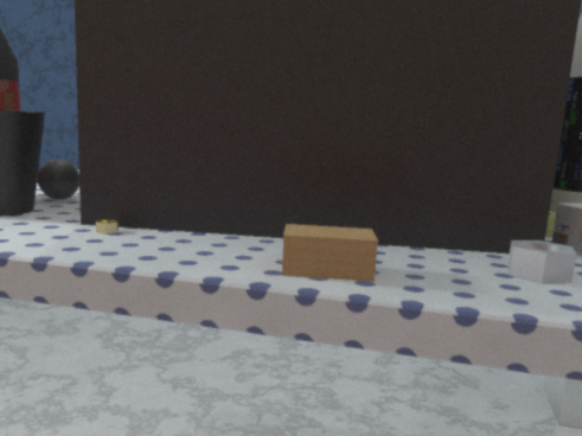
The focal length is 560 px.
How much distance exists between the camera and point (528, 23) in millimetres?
422

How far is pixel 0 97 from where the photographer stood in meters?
0.550

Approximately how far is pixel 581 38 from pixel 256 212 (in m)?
0.359

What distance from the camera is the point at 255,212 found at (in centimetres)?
46.1

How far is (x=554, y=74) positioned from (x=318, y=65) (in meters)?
0.175

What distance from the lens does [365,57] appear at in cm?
43.4

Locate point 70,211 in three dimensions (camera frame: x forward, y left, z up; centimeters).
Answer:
(53.4, 21.1, 0.6)

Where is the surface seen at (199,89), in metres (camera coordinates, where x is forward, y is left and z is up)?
(0.448, 0.072, 0.101)

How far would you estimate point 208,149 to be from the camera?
45.6 cm

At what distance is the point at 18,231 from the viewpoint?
437 millimetres

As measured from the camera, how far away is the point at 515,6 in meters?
0.420

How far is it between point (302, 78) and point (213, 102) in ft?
0.238

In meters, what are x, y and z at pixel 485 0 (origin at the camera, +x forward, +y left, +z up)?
(0.421, -0.142, 0.159)

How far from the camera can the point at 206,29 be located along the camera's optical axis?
0.440 metres

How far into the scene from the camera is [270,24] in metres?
0.436
